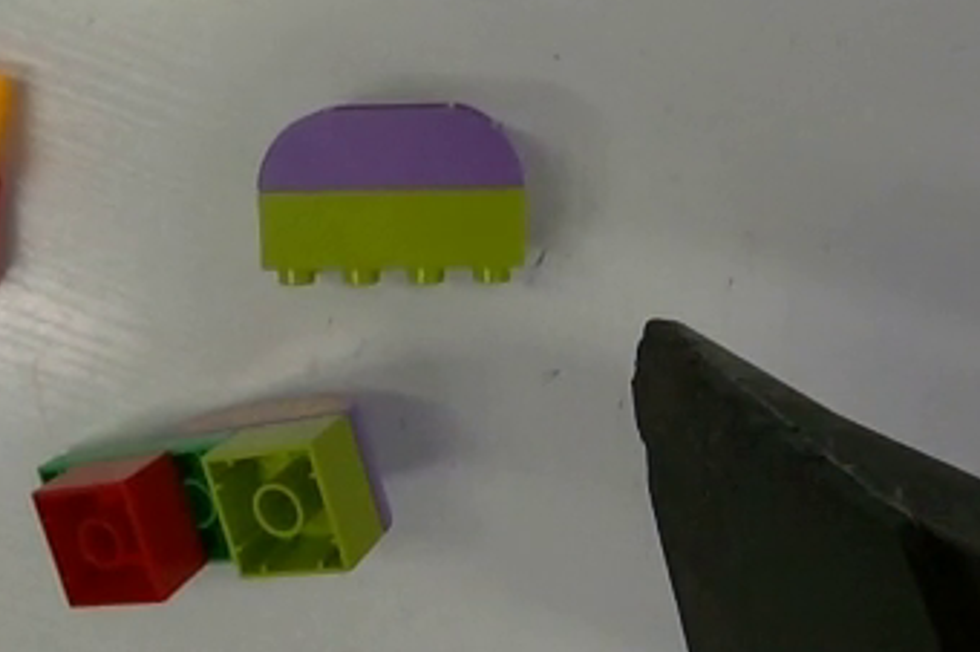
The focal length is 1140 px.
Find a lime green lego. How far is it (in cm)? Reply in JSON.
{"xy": [295, 494], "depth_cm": 26.2}
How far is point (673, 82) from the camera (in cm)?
29.2
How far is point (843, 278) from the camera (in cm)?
29.3
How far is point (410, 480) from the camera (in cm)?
31.1
